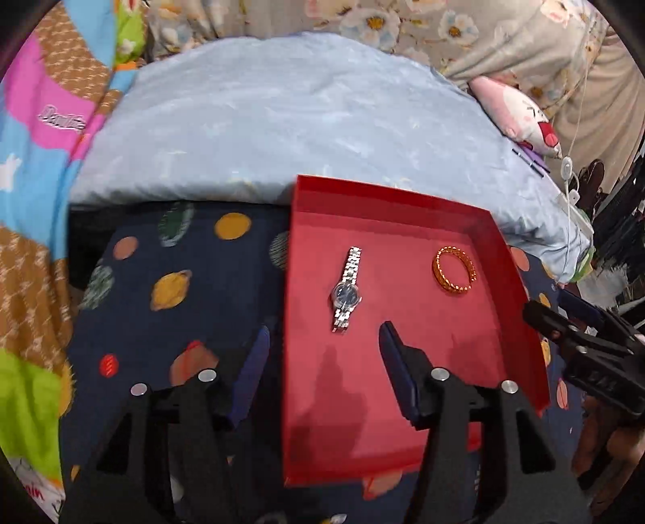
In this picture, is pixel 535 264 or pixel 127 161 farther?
pixel 535 264

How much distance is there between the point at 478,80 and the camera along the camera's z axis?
642 mm

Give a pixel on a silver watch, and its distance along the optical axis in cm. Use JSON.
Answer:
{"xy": [347, 290], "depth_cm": 21.0}

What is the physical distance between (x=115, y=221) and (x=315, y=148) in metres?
0.26

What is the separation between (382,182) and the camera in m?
0.26

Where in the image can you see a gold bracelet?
[454, 269]

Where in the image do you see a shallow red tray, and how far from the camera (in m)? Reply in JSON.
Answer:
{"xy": [504, 258], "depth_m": 0.229}

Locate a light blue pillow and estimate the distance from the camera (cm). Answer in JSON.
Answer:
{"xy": [282, 133], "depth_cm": 27.7}

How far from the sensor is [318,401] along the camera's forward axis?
0.16 m

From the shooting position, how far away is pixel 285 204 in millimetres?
256

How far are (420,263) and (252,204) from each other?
0.19 m

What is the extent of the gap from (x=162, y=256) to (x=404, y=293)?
23.9 centimetres

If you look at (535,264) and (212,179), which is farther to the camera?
(535,264)

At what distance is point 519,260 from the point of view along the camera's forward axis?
11.80 inches

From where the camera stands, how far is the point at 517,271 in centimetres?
20.8

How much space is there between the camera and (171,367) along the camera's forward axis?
0.509 feet

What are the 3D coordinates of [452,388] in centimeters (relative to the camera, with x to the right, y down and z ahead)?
(4.3, 4.2, 6.6)

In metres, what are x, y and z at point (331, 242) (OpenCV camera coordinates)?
(0.009, -0.020, 0.245)

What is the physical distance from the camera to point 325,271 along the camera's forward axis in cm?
22.4

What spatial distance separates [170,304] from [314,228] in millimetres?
157

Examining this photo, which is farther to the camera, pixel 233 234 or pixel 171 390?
pixel 233 234
